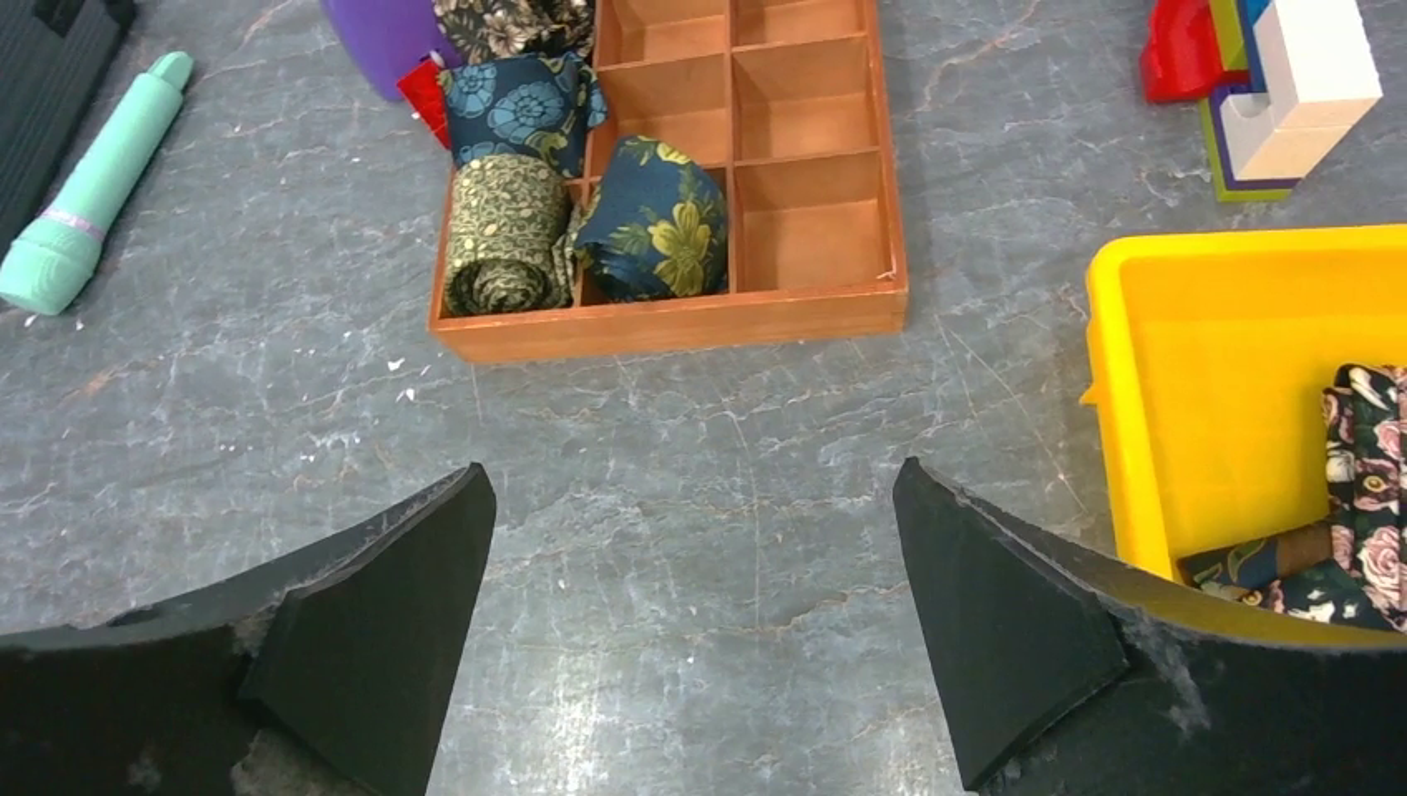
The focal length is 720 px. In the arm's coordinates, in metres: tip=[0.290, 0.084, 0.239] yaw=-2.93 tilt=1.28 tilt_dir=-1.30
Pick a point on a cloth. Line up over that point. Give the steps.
Cloth: at (652, 241)
Where the gripper would land: (782, 603)
Error right in the picture ≈ -0.046 m
Error up in the picture ≈ 0.157 m
Picture right, in the arm's axes = (cos(yaw), sin(yaw)) = (cos(-2.93), sin(-2.93)) = (-0.978, -0.210)
Picture up, in the arm's axes = (-sin(yaw), cos(yaw)) = (0.210, -0.978)
Move = error right × picture right + error up × picture up = -0.046 × (-0.978, -0.210) + 0.157 × (0.210, -0.978) = (0.078, -0.144) m
Target = tip + move = (0.290, 0.084) + (0.078, -0.144) = (0.368, -0.060) m
Length of the move = √(0.078² + (-0.144)²) = 0.164 m
Lined up before moving (within 0.02 m)? 0.164 ≥ 0.02, so no
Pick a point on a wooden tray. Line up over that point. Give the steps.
Wooden tray: at (740, 78)
Where the gripper would land: (782, 603)
Error right in the picture ≈ -0.009 m
Error up in the picture ≈ 0.312 m
Picture right, in the arm's axes = (cos(yaw), sin(yaw)) = (cos(-2.93), sin(-2.93)) = (-0.978, -0.210)
Picture up, in the arm's axes = (-sin(yaw), cos(yaw)) = (0.210, -0.978)
Move = error right × picture right + error up × picture up = -0.009 × (-0.978, -0.210) + 0.312 × (0.210, -0.978) = (0.074, -0.303) m
Target = tip + move = (0.290, 0.084) + (0.074, -0.303) = (0.364, -0.219) m
Length of the move = √(0.074² + (-0.303)²) = 0.312 m
Lined up before moving (within 0.02 m)? 0.312 ≥ 0.02, so no
